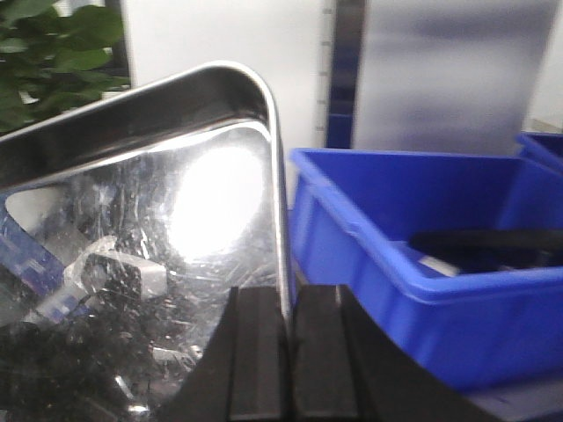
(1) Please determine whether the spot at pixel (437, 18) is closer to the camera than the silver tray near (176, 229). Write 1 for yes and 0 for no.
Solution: 0
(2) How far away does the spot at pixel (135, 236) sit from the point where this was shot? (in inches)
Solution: Somewhere near 8.3 in.
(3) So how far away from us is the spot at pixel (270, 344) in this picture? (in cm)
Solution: It's roughly 9.0 cm from the lens.
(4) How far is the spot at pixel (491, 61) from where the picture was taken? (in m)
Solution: It's roughly 0.839 m from the lens.
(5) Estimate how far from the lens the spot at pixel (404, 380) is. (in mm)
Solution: Looks like 74 mm.
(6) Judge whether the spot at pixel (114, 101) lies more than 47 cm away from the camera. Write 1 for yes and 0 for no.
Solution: 0
